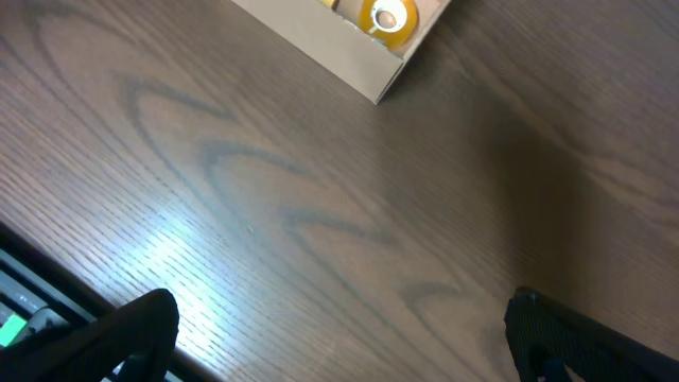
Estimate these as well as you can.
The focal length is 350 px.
- Camera distance of the spot at pixel <547, 211> in centimetres? No need to be exact.
- 35 centimeters
- How far away from the viewer does the spot at pixel <516, 267> sit in centimetres? No need to be exact.
- 34 centimeters
- Estimate depth: the spot at pixel <282, 361>. (in centimetres) No need to be exact.
- 32 centimeters
